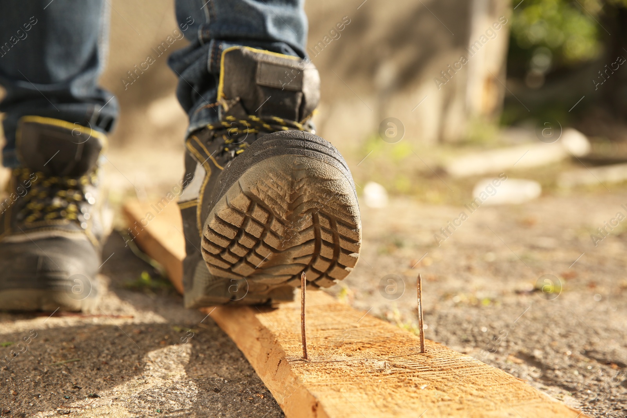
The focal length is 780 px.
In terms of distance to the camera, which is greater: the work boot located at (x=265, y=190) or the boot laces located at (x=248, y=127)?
The boot laces, by depth.
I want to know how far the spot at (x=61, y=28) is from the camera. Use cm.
The spot at (x=61, y=28) sits about 72.8 centimetres away.
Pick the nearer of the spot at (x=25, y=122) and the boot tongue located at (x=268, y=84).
The boot tongue located at (x=268, y=84) is closer to the camera.
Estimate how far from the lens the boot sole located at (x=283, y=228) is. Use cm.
It's about 52.5 centimetres away.
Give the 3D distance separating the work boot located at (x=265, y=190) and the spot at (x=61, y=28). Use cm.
~33.6 centimetres
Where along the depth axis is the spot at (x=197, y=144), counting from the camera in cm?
61.8 centimetres, roughly.
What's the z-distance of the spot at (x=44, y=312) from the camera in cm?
Its depth is about 68.2 centimetres.
